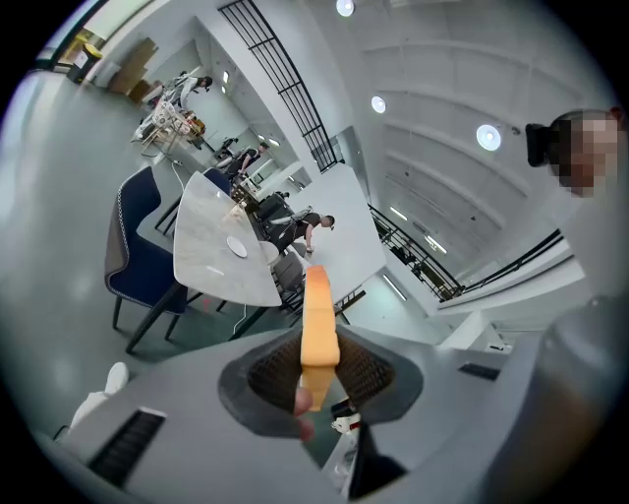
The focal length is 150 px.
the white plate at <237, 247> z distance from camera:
0.83 meters
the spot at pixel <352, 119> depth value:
4.11 meters
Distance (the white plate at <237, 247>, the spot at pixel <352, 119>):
5.96 meters
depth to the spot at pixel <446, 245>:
5.57 meters
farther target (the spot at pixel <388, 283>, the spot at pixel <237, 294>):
the spot at pixel <388, 283>
